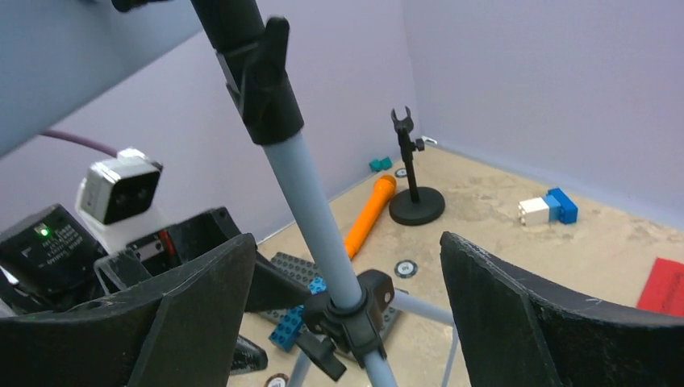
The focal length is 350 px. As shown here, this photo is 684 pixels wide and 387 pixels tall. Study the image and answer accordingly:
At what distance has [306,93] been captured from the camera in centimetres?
77.0

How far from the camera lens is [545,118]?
65.1 cm

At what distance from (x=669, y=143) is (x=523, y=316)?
0.611 m

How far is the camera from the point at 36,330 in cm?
4.7

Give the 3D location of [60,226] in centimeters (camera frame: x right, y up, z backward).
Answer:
(-22.5, -2.2, -27.0)

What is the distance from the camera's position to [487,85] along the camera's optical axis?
2.387 ft

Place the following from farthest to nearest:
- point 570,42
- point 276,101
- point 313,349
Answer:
point 570,42 > point 313,349 > point 276,101

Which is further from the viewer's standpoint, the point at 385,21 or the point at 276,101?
the point at 385,21

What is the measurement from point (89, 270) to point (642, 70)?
2.303 feet

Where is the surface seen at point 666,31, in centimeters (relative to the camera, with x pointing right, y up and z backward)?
(41.2, 21.5, -44.9)

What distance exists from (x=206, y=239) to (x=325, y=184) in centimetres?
58.5

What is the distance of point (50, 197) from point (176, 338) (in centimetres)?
68.5

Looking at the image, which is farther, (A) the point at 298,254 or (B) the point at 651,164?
(A) the point at 298,254

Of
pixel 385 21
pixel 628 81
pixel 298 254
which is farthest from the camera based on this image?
pixel 385 21

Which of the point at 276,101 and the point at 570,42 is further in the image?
the point at 570,42

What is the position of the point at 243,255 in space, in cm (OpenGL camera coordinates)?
(-3.8, -2.1, -12.6)

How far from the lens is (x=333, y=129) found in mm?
842

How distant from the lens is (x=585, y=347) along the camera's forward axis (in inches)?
2.37

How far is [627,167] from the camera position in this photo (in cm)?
56.8

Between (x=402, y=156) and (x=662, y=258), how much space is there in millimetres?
415

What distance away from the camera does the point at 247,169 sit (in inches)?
29.78

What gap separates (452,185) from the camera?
759mm

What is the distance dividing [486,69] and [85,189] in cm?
71.0
